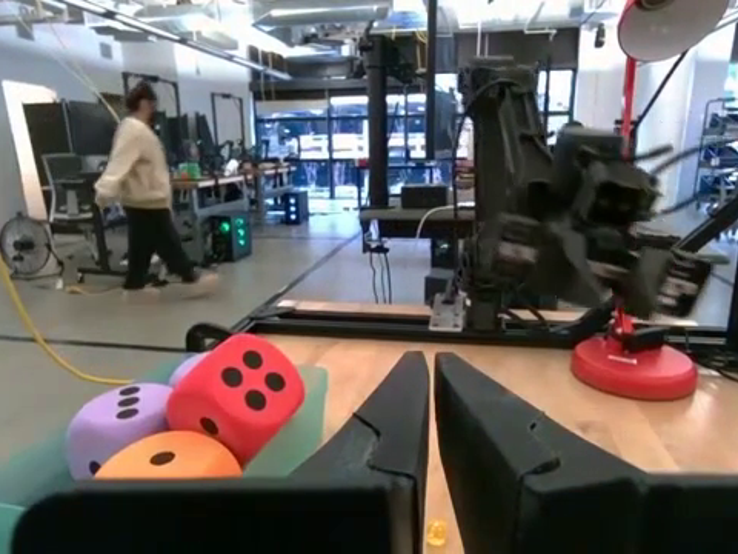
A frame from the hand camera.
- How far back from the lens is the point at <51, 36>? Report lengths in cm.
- About 519.2 cm.
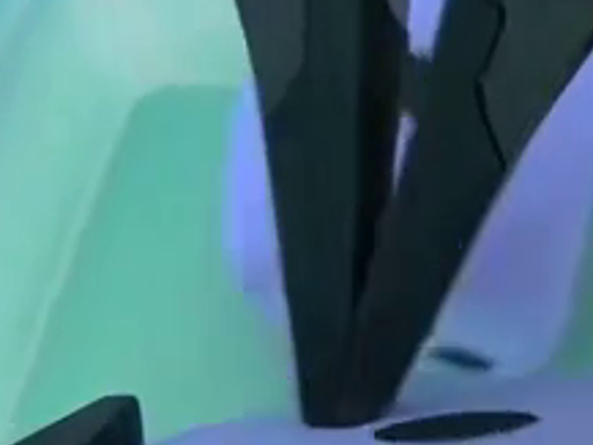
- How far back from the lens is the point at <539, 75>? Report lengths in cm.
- About 10.8 cm.
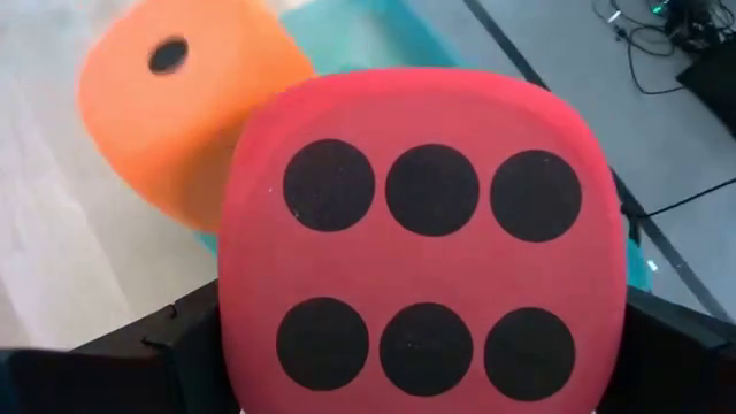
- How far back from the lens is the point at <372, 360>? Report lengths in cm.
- About 6.6 cm.
